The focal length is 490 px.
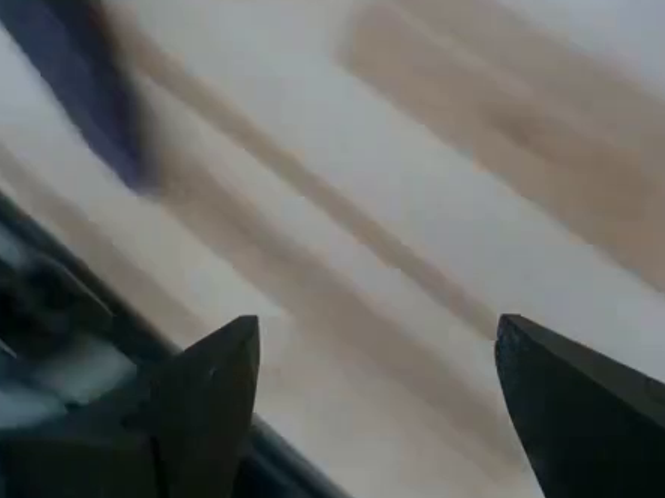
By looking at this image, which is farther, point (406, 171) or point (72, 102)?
point (72, 102)

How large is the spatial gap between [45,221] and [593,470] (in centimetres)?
22.3

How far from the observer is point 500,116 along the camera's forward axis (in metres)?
0.136

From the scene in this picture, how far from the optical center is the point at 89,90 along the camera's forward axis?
0.184 metres

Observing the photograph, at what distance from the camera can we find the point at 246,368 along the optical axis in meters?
0.095

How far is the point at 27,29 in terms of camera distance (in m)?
0.186

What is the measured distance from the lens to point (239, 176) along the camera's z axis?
0.172 m

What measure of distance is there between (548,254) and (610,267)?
0.66 inches

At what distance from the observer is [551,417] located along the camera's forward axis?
0.082 metres

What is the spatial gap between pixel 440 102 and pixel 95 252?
0.511 feet

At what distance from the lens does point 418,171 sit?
0.149 meters

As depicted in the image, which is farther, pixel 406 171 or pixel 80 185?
pixel 80 185

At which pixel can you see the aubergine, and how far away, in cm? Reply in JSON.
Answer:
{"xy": [74, 71], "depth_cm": 18.4}

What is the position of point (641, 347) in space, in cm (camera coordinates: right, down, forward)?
(9.0, 2.9, 14.0)

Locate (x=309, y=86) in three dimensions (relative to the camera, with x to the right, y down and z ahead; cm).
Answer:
(-0.7, -5.1, 15.3)

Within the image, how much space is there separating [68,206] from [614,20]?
0.675 feet

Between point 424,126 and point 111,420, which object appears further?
point 424,126

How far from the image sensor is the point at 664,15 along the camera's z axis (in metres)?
0.116
